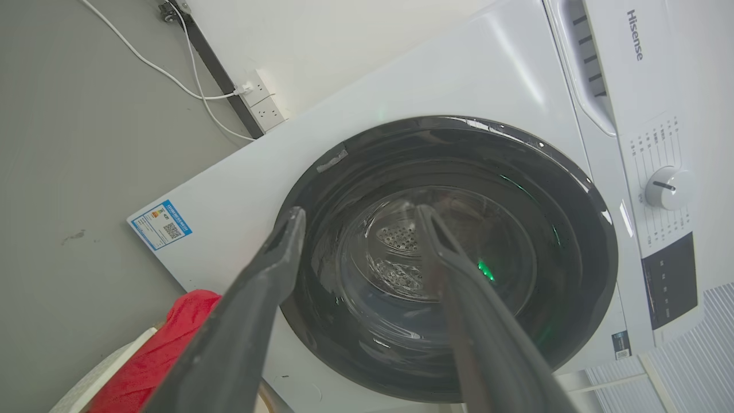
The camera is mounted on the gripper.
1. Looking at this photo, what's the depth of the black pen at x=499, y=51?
Black pen not visible.
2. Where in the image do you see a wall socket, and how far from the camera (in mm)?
x=261, y=103, 1051 mm
